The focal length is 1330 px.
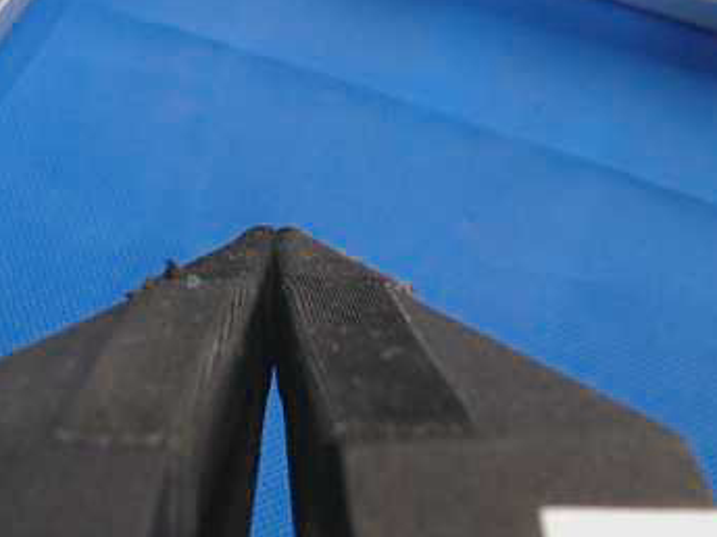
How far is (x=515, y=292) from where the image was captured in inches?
10.47

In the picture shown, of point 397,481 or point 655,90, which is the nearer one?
point 397,481

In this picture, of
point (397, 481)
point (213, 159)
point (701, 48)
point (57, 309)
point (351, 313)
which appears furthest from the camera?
point (701, 48)

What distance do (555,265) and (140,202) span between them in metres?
0.085

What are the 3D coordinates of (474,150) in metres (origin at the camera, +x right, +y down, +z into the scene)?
(0.025, -0.025, 0.286)

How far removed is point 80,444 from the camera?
7.5 centimetres

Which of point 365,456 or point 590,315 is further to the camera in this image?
point 590,315

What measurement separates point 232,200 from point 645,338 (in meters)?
0.086

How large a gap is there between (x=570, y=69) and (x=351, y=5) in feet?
0.171

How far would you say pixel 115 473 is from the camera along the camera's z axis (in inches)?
2.83

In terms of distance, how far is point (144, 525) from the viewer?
2.67 inches

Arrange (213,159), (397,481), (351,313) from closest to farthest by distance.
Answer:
(397,481), (351,313), (213,159)

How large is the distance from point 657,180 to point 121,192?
0.113 m

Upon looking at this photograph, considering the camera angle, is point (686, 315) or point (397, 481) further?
point (686, 315)

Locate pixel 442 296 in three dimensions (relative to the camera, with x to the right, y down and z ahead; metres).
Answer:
(0.017, 0.005, 0.263)

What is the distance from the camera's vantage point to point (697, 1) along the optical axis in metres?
0.305

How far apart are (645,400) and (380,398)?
177 mm

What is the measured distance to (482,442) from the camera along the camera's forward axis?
0.252ft

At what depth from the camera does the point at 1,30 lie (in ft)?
0.939

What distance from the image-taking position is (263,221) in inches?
10.52

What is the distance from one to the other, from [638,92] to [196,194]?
0.104 metres

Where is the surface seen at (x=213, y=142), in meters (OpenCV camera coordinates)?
(-0.031, -0.027, 0.278)

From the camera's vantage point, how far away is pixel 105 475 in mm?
72
